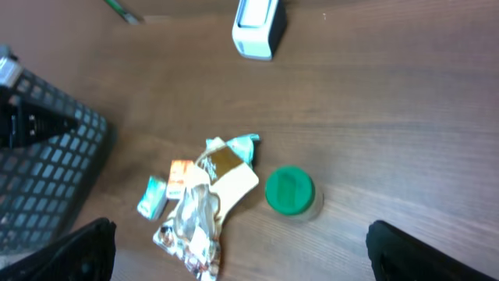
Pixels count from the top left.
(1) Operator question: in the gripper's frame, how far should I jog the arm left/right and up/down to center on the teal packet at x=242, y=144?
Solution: Left by 1 cm, down by 13 cm.
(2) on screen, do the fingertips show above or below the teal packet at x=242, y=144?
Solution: Below.
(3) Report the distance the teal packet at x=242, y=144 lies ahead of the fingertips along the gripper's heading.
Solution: 34 cm.
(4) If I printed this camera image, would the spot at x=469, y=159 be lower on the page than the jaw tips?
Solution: No.
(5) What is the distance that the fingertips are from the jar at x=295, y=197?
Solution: 25 cm.
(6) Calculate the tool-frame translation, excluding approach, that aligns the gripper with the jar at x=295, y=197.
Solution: Right by 6 cm, down by 14 cm.
